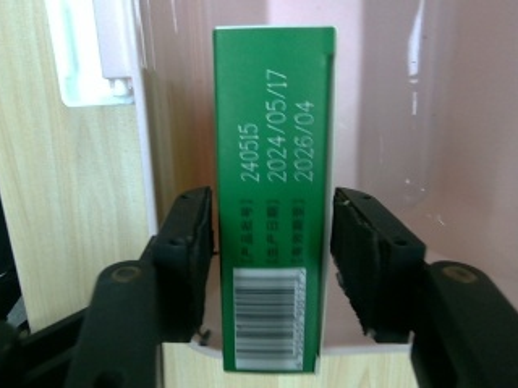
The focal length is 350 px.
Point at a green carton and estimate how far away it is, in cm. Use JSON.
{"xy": [274, 146], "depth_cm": 7.4}
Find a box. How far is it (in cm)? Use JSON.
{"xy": [467, 122], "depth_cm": 20.4}
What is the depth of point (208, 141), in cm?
22.7
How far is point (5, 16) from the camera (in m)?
0.21
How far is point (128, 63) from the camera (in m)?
0.10
